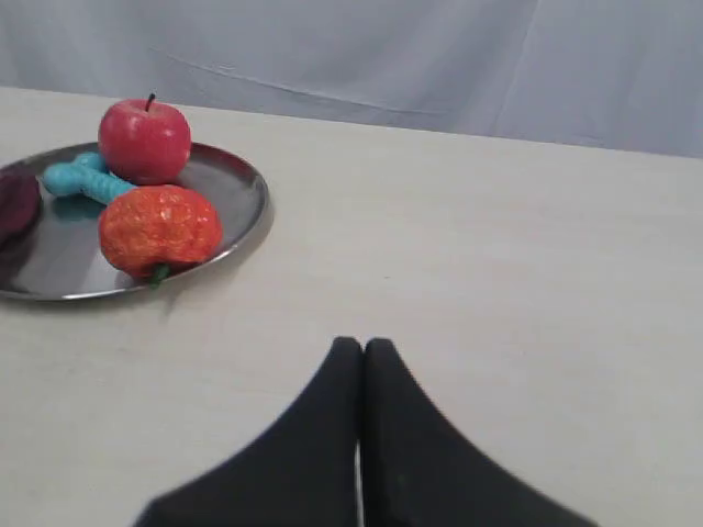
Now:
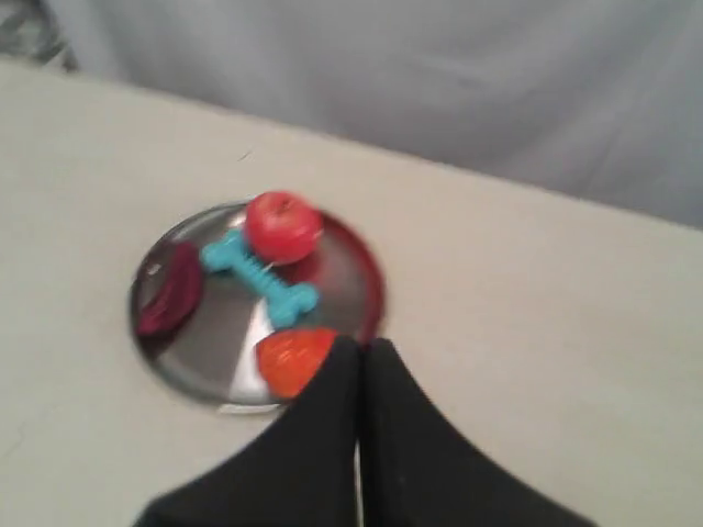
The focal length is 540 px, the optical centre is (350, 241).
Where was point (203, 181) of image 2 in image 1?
[57, 143]
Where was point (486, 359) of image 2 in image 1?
[394, 233]
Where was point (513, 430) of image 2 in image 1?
[436, 278]
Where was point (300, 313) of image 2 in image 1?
hidden
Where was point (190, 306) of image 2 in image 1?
[32, 222]
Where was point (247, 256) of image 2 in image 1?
[102, 172]
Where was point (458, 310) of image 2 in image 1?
[357, 203]
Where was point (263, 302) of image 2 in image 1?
hidden
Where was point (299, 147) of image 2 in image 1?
hidden
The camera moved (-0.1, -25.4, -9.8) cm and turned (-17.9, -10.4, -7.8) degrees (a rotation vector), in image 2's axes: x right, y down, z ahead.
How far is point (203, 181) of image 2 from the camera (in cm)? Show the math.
Match in image 1: (57, 143)
Lens distortion: small
Corrected for the turn = (57, 143) rotated by (17.9, 10.4, 7.8) degrees = (175, -68)
Shift in y = -68 - 181 = -249 px
Pixels from centre = -68 - 241 = -309 px
Depth = (focal length × move down - pixels from centre × move ahead) / shift = (540 × (-25.4) - (-309) × (-9.8)) / (-249) = (-13716 - 3028.2) / (-249) = -16744.2 / (-249) = 67.2 cm
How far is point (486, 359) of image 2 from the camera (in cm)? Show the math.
Match in image 1: (394, 233)
Lens distortion: small
Corrected for the turn = (394, 233) rotated by (17.9, 10.4, 7.8) degrees = (514, 68)
Shift in y = 68 - 359 = -291 px
Pixels from centre = 68 - 241 = -173 px
Depth = (focal length × move down - pixels from centre × move ahead) / shift = (540 × (-25.4) - (-173) × (-9.8)) / (-291) = (-13716 - 1695.4) / (-291) = -15411.4 / (-291) = 53.0 cm
